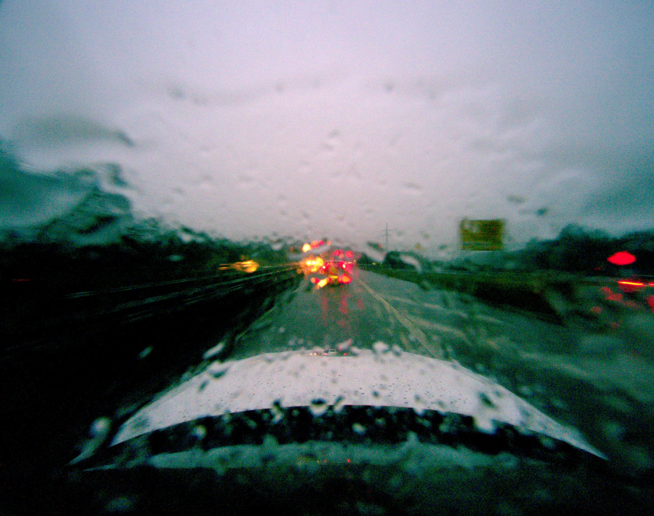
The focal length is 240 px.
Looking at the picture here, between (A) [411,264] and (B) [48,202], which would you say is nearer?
(A) [411,264]

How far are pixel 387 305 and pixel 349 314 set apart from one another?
1552 millimetres

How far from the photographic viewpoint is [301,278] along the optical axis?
1747 cm

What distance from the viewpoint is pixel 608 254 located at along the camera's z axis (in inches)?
263

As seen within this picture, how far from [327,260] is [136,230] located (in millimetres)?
18259

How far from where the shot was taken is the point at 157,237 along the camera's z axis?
23442 millimetres

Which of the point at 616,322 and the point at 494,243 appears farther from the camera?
the point at 494,243

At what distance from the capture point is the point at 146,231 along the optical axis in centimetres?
2219

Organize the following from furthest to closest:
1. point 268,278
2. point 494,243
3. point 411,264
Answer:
point 411,264
point 494,243
point 268,278

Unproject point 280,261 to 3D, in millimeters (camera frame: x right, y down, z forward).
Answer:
(-13039, 1141, 62796)

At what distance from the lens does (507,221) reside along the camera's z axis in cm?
1390

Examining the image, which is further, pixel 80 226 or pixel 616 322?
pixel 80 226

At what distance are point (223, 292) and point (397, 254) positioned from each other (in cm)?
1372

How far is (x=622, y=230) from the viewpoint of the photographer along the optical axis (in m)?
6.45

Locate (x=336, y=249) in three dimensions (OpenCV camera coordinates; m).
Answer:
(0.29, -0.36, 13.20)

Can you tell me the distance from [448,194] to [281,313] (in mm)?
12204

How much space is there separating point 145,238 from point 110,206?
8.69m

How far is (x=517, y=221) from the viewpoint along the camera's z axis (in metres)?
13.7

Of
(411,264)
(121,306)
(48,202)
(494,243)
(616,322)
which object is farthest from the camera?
(48,202)

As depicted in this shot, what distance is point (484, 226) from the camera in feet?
46.2

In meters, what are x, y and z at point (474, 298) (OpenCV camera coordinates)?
(5.71, 1.66, 9.76)

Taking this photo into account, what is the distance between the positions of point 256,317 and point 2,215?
2555cm

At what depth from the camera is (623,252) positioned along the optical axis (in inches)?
253
